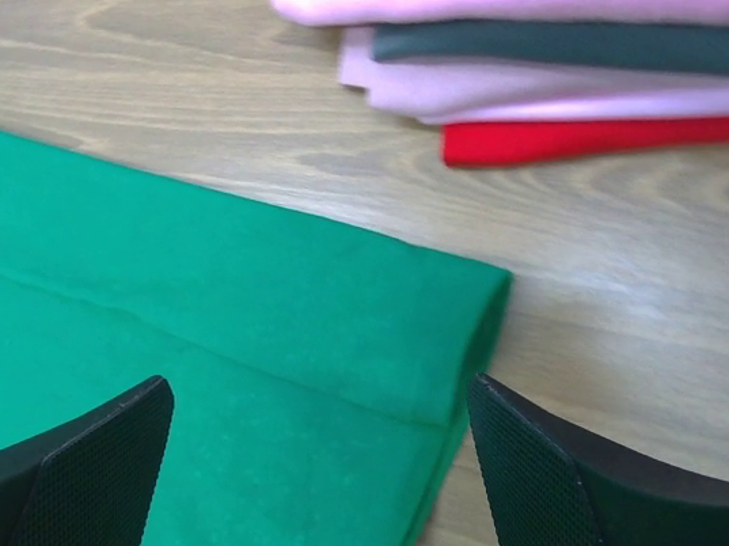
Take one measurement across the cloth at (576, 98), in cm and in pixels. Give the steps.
Real size ~ 14.6 cm
Edge pixels: (339, 67), (706, 116)
Size in the image = sqrt((706 - 339)**2 + (116 - 67)**2) = 370 px
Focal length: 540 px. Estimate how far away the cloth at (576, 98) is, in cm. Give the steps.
Depth = focal length * real size / size in the image = 540 * 14.6 / 370 = 21.3 cm
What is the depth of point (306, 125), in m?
0.26
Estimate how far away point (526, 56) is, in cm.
17.4
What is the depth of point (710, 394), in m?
0.19
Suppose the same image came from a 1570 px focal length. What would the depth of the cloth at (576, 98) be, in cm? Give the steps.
Depth = focal length * real size / size in the image = 1570 * 14.6 / 370 = 62.0 cm
